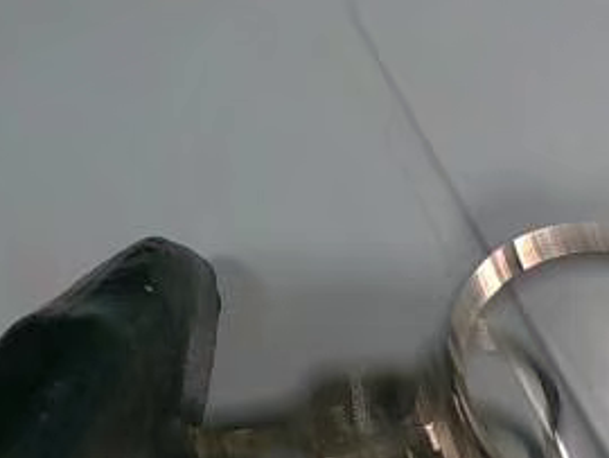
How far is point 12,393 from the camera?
0.071 m

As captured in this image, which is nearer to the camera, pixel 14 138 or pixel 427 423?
pixel 427 423

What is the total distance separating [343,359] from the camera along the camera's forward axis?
0.104m

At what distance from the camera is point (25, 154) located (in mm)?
130

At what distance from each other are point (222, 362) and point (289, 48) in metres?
0.053

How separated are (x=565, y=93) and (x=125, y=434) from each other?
80 millimetres

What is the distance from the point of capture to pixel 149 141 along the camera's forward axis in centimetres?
12.8

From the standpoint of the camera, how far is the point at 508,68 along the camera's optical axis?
0.432 ft

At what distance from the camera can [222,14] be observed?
142mm

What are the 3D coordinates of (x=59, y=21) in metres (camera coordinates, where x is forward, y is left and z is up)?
(0.144, 0.036, 0.031)

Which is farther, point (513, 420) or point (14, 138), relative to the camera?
point (14, 138)

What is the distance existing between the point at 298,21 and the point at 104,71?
29 millimetres

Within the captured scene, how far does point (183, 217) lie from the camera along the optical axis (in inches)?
4.72

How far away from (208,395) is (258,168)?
0.033 metres

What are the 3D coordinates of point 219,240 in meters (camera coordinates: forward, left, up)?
(0.117, 0.010, -0.001)

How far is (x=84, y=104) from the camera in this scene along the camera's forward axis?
13.3 cm

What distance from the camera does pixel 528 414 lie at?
102mm

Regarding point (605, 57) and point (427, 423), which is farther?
point (605, 57)

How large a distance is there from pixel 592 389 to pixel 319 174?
44 mm

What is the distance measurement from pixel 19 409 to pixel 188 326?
0.025 m

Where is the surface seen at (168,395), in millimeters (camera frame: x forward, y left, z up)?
(87, 12, -15)
